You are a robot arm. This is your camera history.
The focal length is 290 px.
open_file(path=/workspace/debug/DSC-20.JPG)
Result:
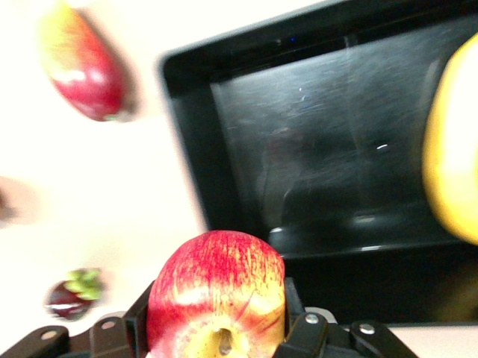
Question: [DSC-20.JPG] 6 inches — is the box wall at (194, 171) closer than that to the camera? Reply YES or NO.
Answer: NO

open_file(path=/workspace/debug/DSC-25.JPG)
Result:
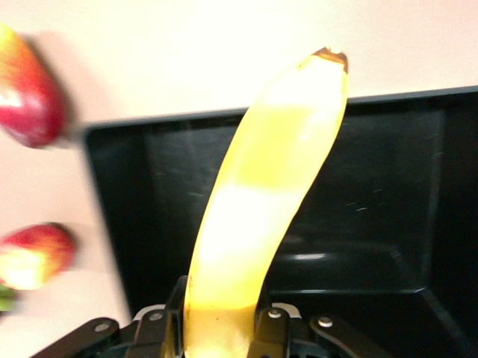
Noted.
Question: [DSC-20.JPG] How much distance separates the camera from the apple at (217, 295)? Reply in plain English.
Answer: Approximately 4.8 inches.

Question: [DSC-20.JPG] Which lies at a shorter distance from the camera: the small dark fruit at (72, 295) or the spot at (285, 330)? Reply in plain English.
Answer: The spot at (285, 330) is closer to the camera.

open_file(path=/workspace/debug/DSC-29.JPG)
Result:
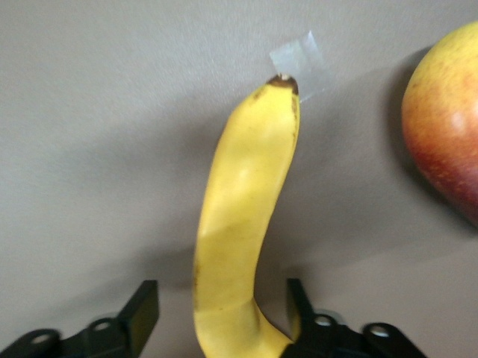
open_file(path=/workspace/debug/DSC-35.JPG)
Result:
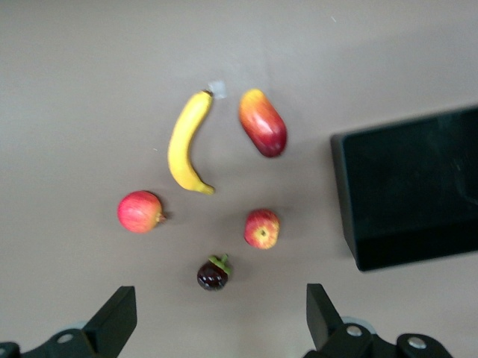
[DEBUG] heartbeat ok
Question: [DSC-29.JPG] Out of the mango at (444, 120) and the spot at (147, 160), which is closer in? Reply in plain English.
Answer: It's the mango at (444, 120).

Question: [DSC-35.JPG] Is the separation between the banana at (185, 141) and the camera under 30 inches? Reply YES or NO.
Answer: YES

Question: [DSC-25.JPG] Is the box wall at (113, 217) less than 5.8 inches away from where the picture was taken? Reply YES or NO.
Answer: NO

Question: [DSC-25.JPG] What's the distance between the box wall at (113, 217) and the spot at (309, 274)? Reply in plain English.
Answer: Around 9.2 inches.

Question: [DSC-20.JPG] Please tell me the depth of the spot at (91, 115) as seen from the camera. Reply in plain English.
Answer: 11.3 inches or so.

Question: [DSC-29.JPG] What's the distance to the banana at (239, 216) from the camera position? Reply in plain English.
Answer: 5.2 inches from the camera.

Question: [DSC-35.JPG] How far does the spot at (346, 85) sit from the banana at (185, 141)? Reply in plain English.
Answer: The distance is about 11.8 inches.

